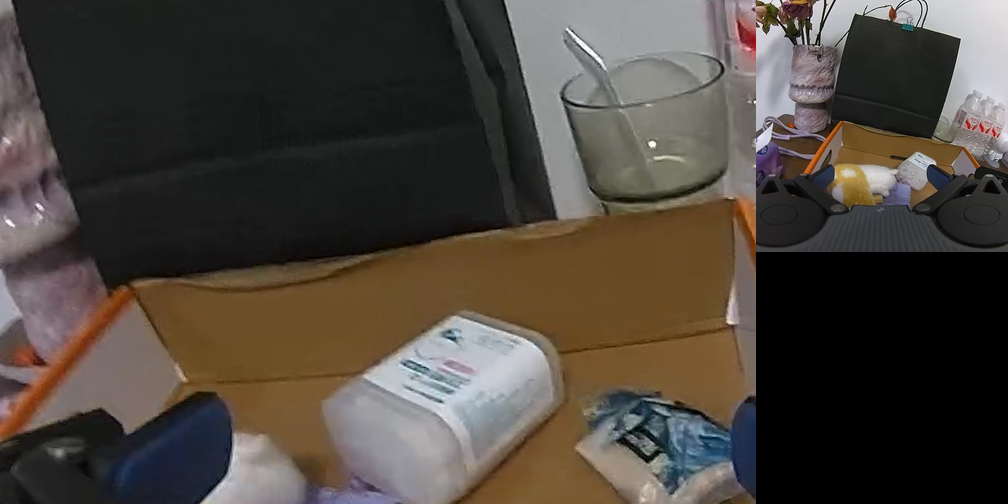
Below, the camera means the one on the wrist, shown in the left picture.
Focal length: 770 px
Please tell me the depth of the spoon at 593,64 as seen from the camera.
42.3 centimetres
Please tell me the depth of the small blue-and-white packet at 662,451 as seen from the camera.
27.0 centimetres
Please tell me the depth of the tub at 446,410 as seen from the camera.
28.4 centimetres
How long do you think the tub at 446,410 is?
9.8 centimetres
How far would I have to move to get from the spoon at 593,64 to the tub at 446,410 in a straight line?
22.4 centimetres
